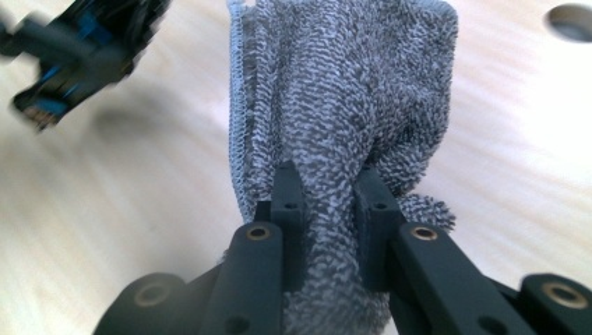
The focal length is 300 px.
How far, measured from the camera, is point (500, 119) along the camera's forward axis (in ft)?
0.752

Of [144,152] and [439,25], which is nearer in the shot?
[439,25]

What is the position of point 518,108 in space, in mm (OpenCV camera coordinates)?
(172, -45, 232)

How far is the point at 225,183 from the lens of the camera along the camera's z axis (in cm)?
22.6

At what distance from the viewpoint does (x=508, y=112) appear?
0.231m

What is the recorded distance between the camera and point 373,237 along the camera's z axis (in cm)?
7.5

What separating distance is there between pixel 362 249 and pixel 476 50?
10.18 inches

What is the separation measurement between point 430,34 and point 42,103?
0.227m

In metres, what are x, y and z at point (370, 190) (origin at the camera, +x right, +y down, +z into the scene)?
(0.021, 0.006, 0.083)

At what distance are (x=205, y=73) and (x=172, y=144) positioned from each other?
0.254 ft

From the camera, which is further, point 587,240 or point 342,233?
point 587,240

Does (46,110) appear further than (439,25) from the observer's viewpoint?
Yes

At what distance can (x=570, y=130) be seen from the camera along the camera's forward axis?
0.721 feet

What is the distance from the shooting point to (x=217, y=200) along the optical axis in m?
0.221

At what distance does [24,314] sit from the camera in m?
0.198

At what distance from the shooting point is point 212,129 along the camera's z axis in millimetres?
249

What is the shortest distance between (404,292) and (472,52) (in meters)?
0.265
